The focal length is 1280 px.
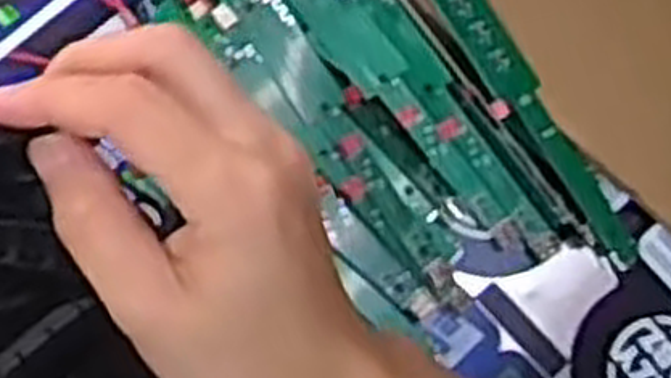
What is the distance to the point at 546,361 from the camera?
473mm

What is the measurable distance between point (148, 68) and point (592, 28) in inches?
9.88

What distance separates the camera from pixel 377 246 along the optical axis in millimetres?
463

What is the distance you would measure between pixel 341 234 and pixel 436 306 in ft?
0.141

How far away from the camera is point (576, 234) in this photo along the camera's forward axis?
479mm

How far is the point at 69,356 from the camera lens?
0.391 metres

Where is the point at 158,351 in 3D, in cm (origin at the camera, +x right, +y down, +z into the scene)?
(-5.1, 4.7, 36.6)

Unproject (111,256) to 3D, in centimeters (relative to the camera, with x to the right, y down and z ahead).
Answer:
(-6.3, 1.9, 35.9)

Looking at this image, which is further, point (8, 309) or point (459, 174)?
point (459, 174)

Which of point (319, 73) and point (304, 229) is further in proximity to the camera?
point (319, 73)

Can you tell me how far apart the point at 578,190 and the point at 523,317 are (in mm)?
51

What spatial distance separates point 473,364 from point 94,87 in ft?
0.622

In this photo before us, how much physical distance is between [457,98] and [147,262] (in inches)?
6.26

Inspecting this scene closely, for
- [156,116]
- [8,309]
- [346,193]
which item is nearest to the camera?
[156,116]

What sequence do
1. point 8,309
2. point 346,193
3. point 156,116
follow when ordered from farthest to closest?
point 346,193, point 8,309, point 156,116

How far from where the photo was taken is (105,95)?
0.351 m

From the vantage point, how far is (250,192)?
0.347 meters

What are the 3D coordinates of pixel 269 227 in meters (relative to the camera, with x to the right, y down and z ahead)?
(-0.018, 0.011, 0.351)

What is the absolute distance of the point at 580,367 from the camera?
475 millimetres

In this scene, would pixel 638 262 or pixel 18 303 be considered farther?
pixel 638 262

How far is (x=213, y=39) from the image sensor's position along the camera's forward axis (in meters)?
0.458

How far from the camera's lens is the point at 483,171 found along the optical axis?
18.75 inches

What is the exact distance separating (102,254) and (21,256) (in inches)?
2.47
